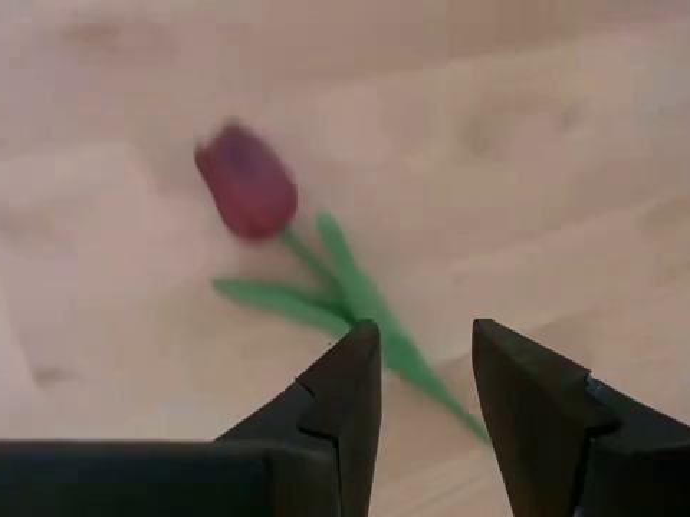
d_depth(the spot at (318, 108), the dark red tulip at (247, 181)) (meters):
0.03
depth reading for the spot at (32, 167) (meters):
0.20
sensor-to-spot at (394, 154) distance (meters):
0.22
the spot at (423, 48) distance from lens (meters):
0.22
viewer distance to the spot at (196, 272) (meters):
0.21
